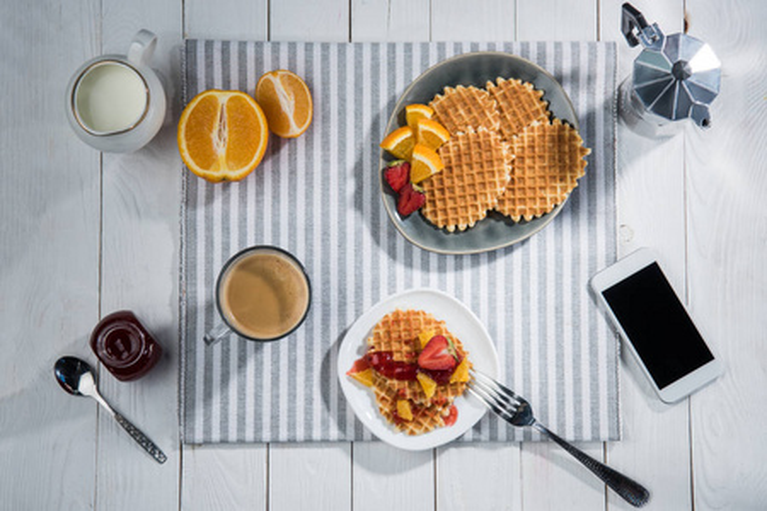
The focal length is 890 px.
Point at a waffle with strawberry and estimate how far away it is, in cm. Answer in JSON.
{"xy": [415, 370], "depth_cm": 76.3}
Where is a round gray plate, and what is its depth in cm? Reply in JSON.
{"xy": [425, 94], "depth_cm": 77.2}
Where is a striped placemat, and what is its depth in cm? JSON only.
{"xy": [379, 259], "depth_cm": 79.3}
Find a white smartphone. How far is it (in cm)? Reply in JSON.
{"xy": [655, 326], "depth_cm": 78.8}
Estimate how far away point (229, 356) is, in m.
0.792
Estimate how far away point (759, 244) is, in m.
0.813
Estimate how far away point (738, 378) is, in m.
0.811
